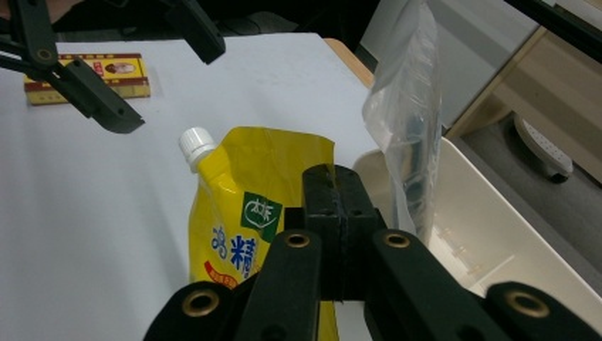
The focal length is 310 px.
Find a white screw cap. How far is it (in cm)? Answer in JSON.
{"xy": [198, 145], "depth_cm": 17.5}
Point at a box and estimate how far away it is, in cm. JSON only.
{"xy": [119, 68], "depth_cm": 37.3}
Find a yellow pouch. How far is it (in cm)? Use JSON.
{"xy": [252, 169], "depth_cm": 15.6}
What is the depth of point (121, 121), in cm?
15.2
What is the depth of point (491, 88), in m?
1.28
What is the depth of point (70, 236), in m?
0.27
